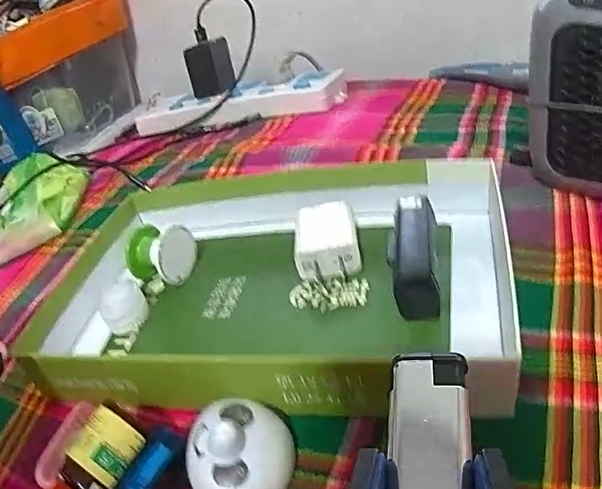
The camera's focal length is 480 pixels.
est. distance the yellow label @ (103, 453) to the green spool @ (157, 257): 12.7 centimeters.
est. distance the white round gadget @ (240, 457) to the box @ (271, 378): 3.1 centimeters.
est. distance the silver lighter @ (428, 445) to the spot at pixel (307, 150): 30.6 centimeters.
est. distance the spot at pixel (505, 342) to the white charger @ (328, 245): 9.9 centimeters.
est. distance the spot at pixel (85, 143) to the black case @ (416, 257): 62.4 centimeters.
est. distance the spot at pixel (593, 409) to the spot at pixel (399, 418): 8.8 centimeters.
